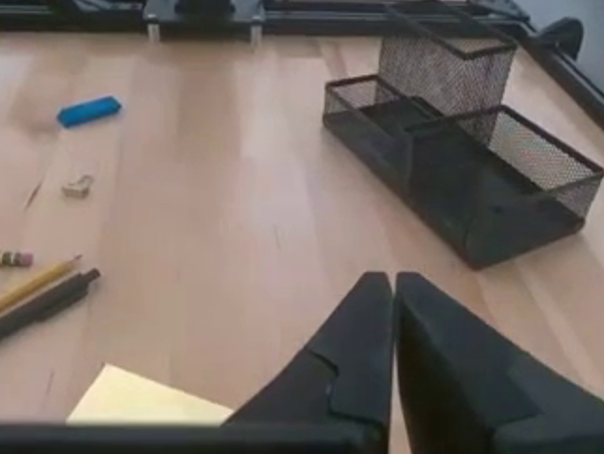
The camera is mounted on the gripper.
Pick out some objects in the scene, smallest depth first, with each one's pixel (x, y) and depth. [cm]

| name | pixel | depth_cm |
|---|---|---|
| yellow sticky note | [117, 396] | 28.1 |
| black mesh desk organizer | [434, 124] | 44.9 |
| blue eraser | [75, 115] | 49.5 |

